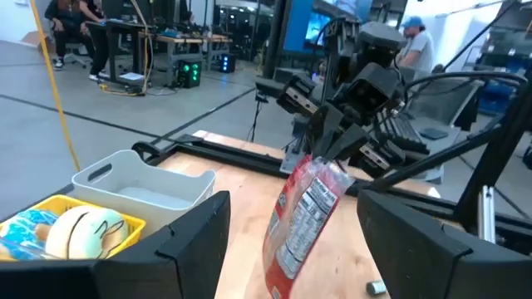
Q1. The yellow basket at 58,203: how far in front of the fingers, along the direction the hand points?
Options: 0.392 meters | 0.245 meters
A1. 0.245 meters

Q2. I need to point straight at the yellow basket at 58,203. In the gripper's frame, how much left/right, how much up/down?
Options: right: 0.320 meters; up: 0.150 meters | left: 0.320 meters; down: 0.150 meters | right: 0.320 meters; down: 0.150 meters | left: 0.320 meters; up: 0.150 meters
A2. left: 0.320 meters; down: 0.150 meters

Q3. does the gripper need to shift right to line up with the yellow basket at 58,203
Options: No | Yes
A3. No

